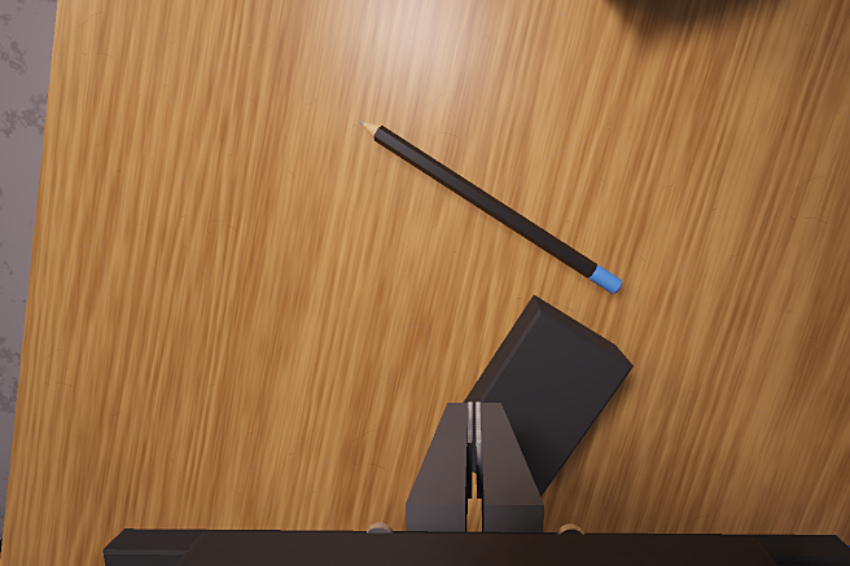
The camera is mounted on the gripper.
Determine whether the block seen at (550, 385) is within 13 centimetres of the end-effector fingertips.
Yep
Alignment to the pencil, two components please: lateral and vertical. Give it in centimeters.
In the wrist camera view, aligning the jaws with the pencil takes a move of 0.9 centimetres to the right and 6.5 centimetres up.
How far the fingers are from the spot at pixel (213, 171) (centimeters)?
Distance from the claw tips to the spot at pixel (213, 171) is estimated at 17.3 centimetres.
